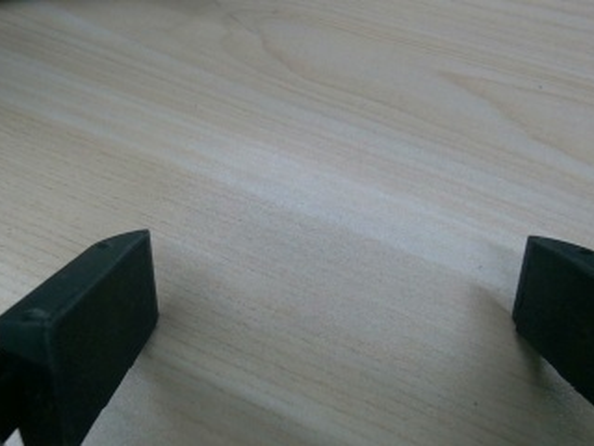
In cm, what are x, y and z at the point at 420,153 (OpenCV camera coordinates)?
(2.4, -1.4, 7.9)

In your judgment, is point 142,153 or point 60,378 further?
point 142,153

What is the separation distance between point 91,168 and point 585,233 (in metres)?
0.091

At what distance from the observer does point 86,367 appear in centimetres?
4.3

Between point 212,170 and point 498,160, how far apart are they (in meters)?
0.055

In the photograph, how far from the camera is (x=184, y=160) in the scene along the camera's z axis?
0.257 ft

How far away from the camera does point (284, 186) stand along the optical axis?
75 millimetres

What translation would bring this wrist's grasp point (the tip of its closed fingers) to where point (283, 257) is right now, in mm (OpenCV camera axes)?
(-11, -1, -44)

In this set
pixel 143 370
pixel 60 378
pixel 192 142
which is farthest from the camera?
pixel 192 142

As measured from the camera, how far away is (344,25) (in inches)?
3.86

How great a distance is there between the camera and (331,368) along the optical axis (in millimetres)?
60

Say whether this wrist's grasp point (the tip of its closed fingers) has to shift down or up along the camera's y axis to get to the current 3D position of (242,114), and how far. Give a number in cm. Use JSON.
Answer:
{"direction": "up", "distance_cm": 2.9}

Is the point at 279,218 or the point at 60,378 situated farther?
the point at 279,218

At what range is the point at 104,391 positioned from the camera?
4.7 centimetres

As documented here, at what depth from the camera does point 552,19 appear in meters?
0.099

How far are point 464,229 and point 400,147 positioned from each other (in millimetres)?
20

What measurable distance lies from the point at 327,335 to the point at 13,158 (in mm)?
69

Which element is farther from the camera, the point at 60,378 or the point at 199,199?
the point at 199,199

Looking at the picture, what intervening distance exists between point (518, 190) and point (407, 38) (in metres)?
0.046

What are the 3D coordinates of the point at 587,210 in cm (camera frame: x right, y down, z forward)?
(5.3, -0.2, 7.3)

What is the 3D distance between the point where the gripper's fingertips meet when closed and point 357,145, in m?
0.039

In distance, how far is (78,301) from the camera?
42 mm

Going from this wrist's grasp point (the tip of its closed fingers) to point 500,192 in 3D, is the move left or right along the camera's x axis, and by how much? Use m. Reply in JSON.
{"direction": "right", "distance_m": 0.029}

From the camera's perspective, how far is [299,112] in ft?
0.276

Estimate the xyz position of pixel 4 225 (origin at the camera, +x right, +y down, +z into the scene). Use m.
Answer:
(-0.052, 0.001, 0.071)

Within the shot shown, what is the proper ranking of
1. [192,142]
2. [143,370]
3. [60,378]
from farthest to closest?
1. [192,142]
2. [143,370]
3. [60,378]

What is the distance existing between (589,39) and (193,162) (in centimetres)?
9.7
